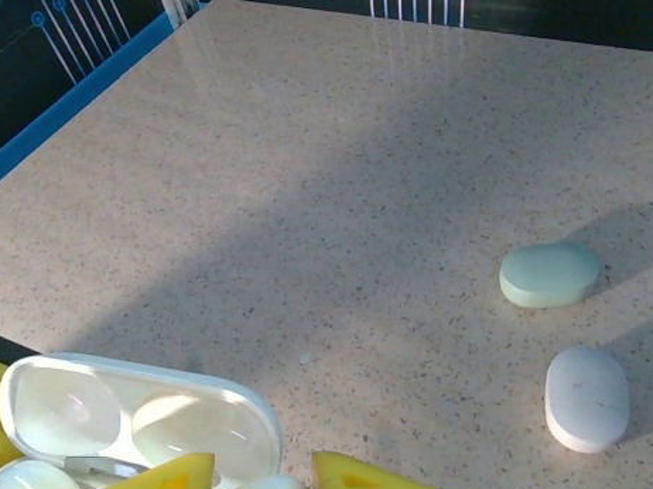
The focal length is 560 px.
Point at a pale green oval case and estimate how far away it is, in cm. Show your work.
Position in the image: (550, 274)
Edge pixels: (549, 243), (549, 307)
Apparent size = 307 - 243 = 64 px
Real size ~ 4.4 cm
Depth = focal length * real size / apparent size = 560 * 4.4 / 64 = 38.5 cm
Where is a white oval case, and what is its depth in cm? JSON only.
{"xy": [587, 397], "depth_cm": 30.7}
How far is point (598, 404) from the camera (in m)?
0.303
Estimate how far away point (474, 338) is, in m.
0.375
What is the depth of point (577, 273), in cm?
35.7
